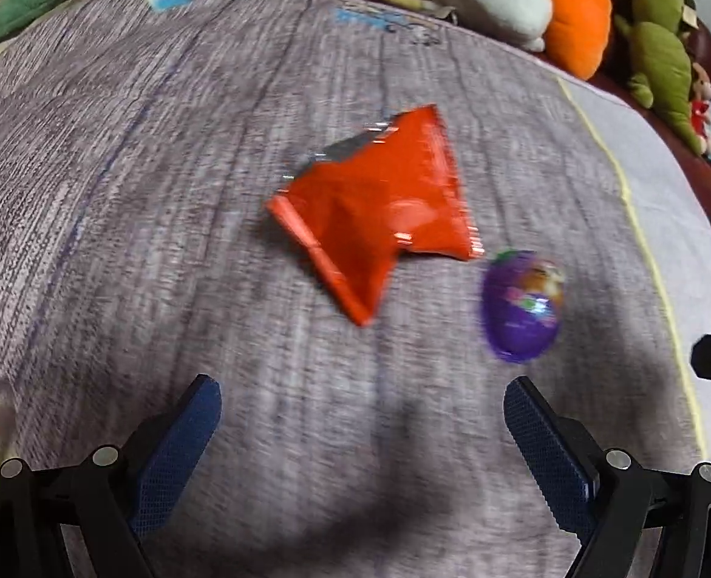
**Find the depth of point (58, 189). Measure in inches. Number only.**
6.2

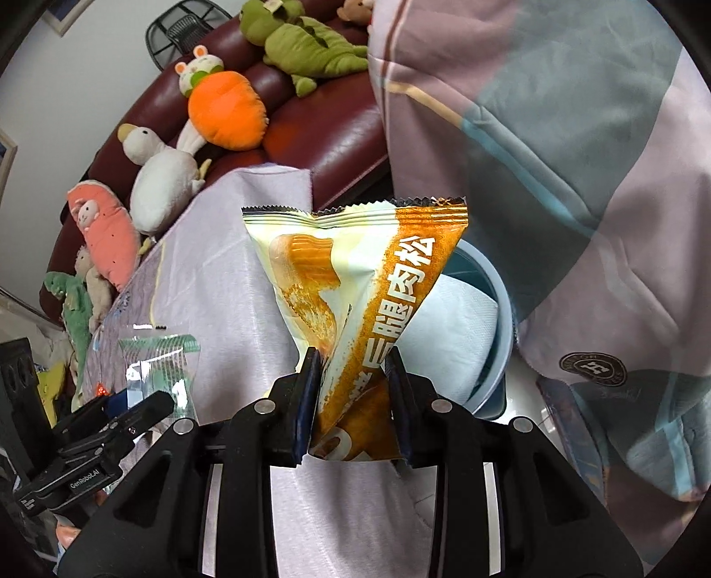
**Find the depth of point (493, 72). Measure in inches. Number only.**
6.3

